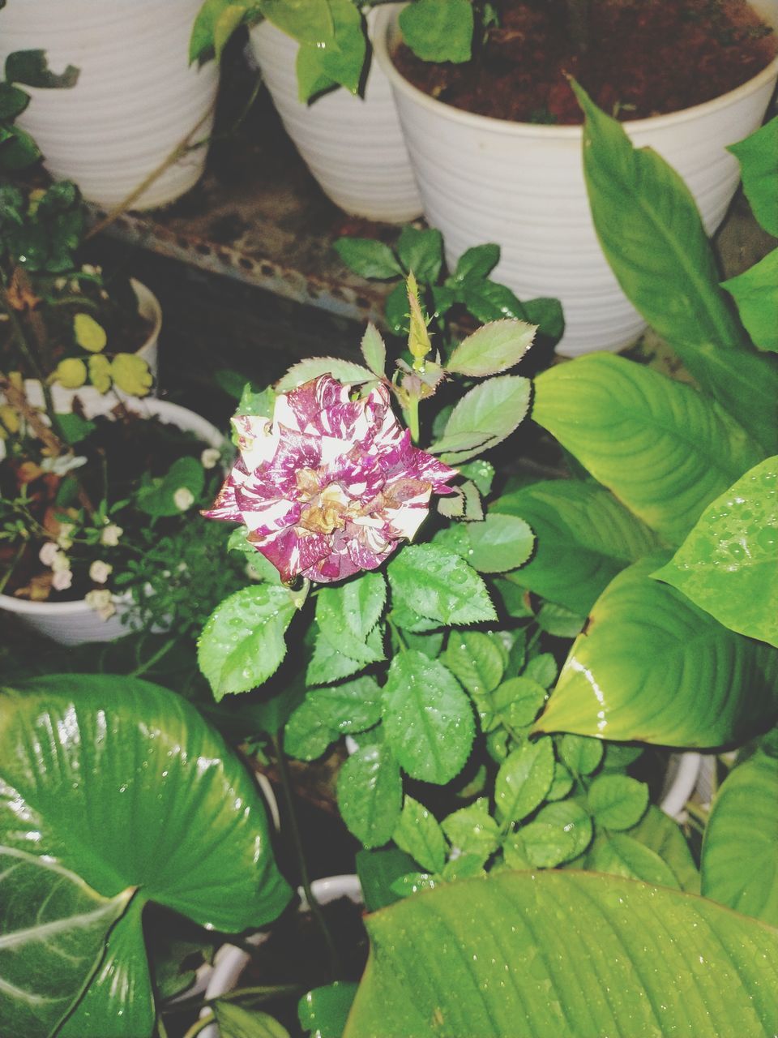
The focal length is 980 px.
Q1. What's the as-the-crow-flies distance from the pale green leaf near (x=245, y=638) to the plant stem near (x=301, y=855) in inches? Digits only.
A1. 6.6

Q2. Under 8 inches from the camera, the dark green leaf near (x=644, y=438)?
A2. No.

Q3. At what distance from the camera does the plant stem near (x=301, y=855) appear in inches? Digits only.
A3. 18.0

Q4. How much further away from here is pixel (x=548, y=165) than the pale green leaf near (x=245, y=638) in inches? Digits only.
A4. 2.8

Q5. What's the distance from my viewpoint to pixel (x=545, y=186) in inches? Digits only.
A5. 16.3

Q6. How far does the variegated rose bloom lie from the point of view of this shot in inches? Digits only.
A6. 11.4

